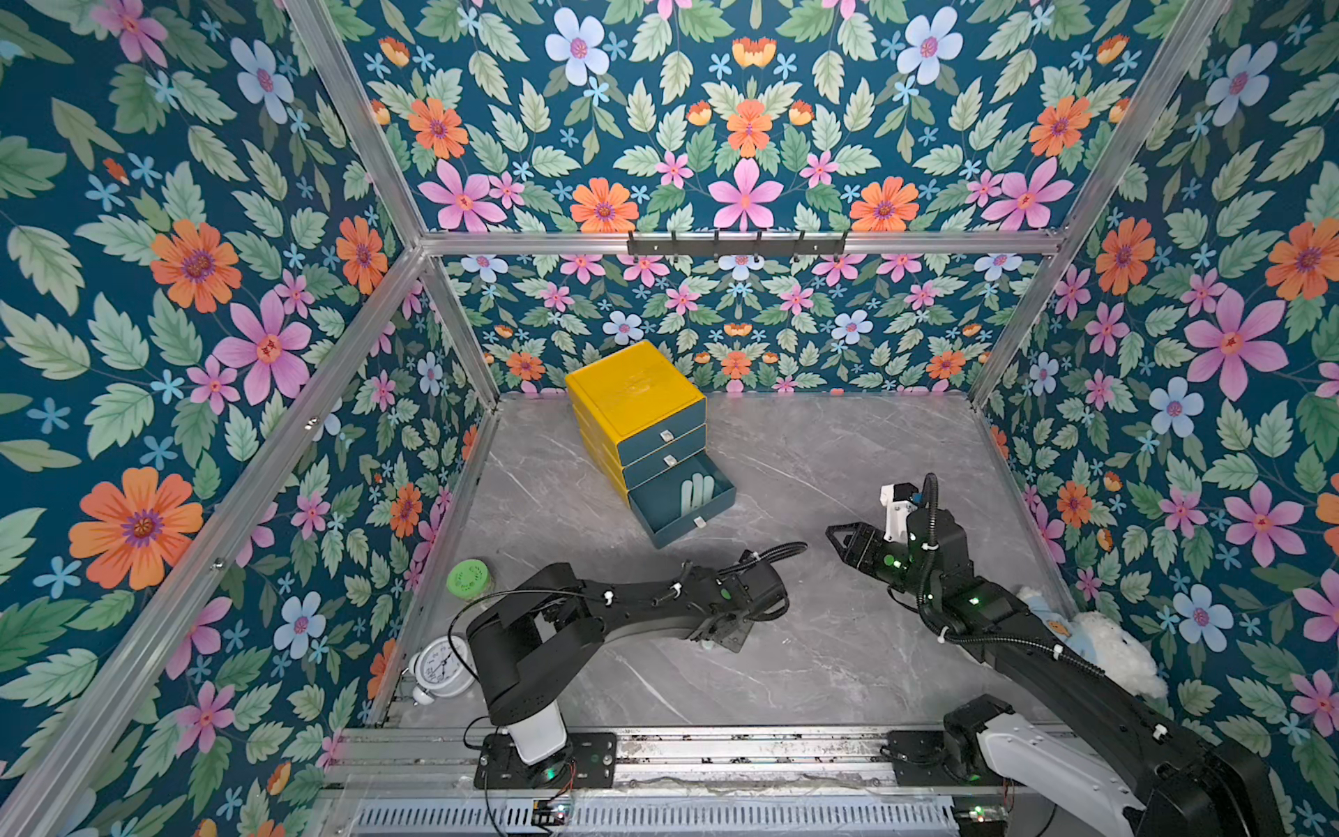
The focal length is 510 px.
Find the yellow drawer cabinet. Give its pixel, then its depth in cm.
(623, 393), 93.8 cm
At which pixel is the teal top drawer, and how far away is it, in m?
(660, 434), 0.905 m
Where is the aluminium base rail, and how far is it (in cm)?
(832, 757), 76.3 cm
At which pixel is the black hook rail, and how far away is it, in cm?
(674, 247), 93.0 cm
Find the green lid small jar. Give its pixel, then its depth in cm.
(470, 579), 88.5 cm
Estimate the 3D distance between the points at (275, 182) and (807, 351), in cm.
94.4
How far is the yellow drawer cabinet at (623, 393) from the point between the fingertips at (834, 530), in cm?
44.3
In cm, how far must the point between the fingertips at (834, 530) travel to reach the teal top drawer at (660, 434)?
33.7
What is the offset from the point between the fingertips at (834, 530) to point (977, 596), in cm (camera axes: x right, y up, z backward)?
11.4, -3.9, 22.1
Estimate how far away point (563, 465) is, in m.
1.100
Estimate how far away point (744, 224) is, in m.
0.936
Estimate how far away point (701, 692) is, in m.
0.818
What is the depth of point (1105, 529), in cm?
89.0
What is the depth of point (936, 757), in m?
0.748
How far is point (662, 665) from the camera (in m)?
0.845
